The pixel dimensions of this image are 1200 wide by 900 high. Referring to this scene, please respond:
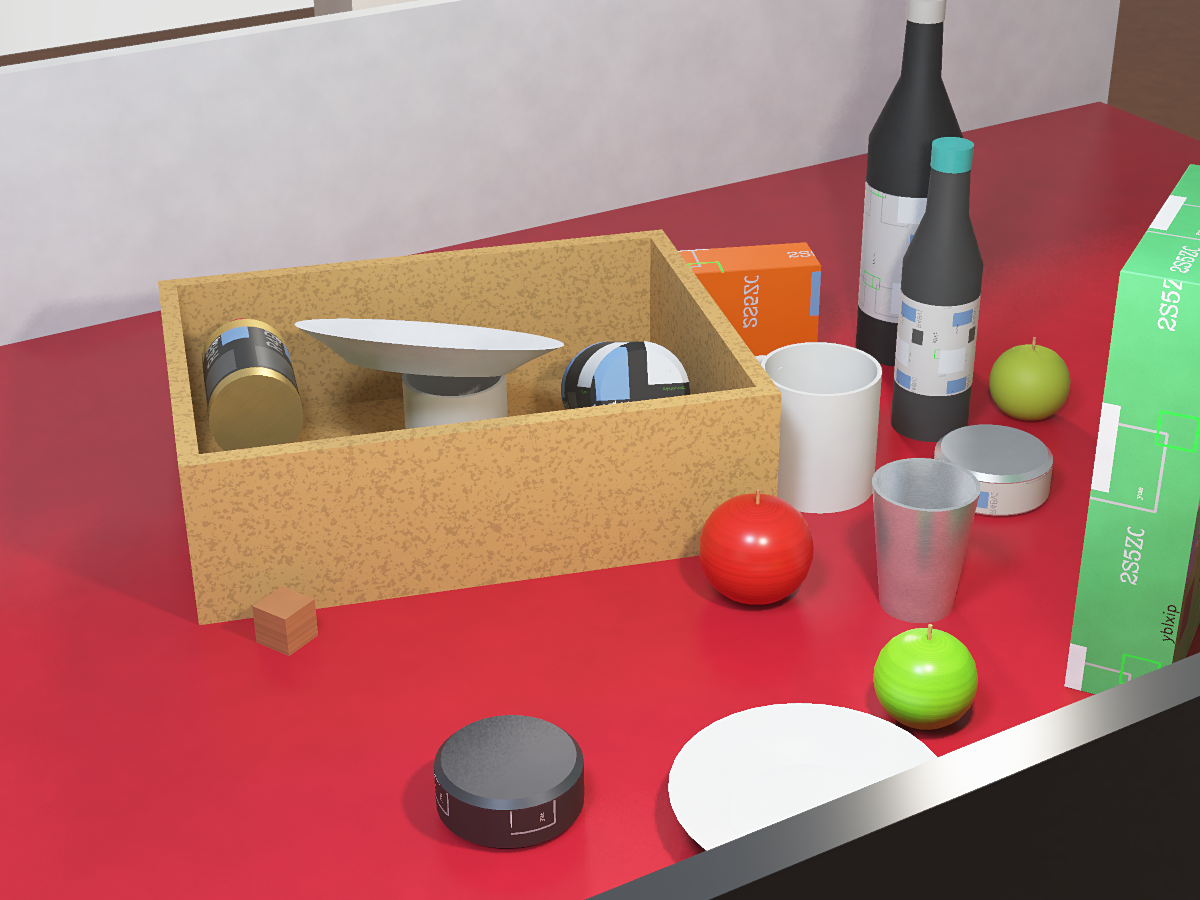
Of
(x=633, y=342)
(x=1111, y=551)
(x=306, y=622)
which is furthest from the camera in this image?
(x=633, y=342)

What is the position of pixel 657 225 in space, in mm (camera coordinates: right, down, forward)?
(56, -219, 1865)

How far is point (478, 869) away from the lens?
1049mm

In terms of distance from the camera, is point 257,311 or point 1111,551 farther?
point 257,311

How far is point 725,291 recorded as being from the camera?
155.5 centimetres

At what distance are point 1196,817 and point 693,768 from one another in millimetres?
408

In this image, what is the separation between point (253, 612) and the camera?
1.231 meters

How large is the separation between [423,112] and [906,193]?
0.480 m

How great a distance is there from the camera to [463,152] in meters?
1.788

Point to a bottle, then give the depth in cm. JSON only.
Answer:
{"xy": [939, 304], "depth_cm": 141.8}

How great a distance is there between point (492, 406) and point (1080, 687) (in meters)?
0.458

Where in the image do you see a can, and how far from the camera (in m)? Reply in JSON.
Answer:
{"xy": [1001, 467], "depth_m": 1.367}

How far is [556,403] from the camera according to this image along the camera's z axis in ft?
5.016

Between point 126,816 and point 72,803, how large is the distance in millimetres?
36

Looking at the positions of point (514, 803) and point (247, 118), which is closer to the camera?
point (514, 803)

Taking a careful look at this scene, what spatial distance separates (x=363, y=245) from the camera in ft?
5.826

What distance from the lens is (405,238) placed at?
1.795 m

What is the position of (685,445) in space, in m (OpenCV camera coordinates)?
(0.058, -0.003, 1.287)

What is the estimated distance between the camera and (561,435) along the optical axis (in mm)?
1260
